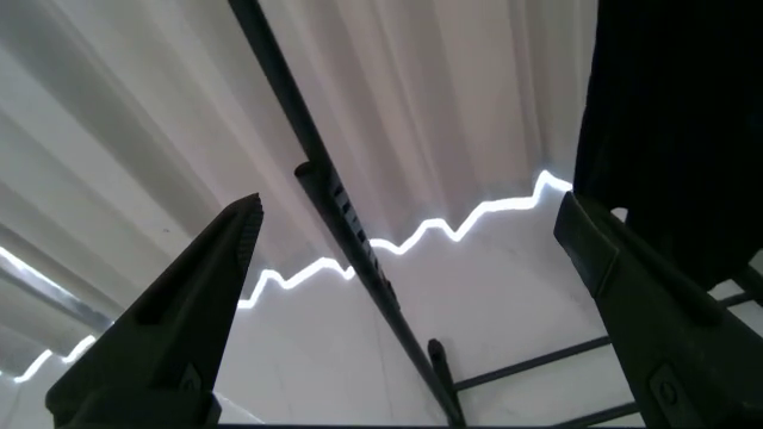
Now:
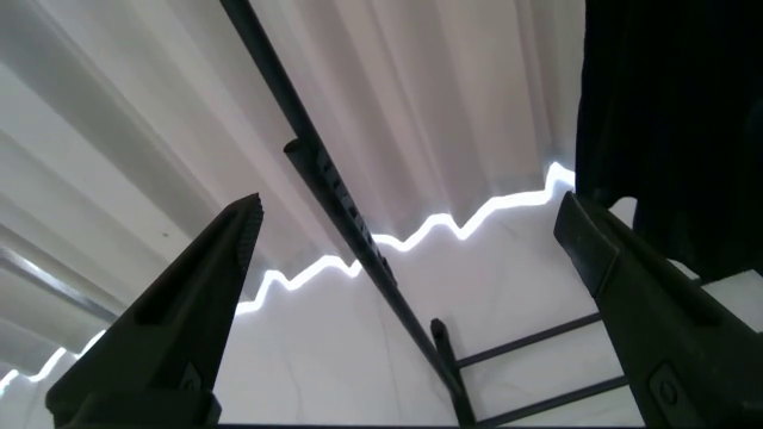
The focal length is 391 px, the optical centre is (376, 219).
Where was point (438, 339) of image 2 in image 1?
[435, 360]
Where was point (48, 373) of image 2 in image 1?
[32, 375]
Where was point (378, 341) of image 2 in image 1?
[373, 359]
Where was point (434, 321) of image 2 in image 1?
[432, 341]
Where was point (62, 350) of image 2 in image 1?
[48, 353]
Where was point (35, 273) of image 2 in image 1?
[22, 276]
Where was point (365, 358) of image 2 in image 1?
[359, 376]
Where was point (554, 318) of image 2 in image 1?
[554, 343]
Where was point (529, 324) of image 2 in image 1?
[528, 348]
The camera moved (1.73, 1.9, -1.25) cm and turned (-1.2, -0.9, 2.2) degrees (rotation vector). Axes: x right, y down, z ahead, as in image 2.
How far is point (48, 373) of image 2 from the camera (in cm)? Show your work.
In image 1: (32, 375)
Lens distortion: small
Without the rotation = (32, 375) rotated by (1.2, 0.9, -2.2) degrees = (51, 376)
Disparity in x = 51 − 48 = 3 px, too small to triangulate
Depth by eye ≈ 136.7 cm
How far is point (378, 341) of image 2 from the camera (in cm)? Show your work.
In image 1: (373, 359)
Lens distortion: small
Without the rotation = (373, 359) rotated by (1.2, 0.9, -2.2) degrees = (384, 350)
Disparity in y = 350 − 341 = 9 px, too small to triangulate
Depth by eye ≈ 102.2 cm
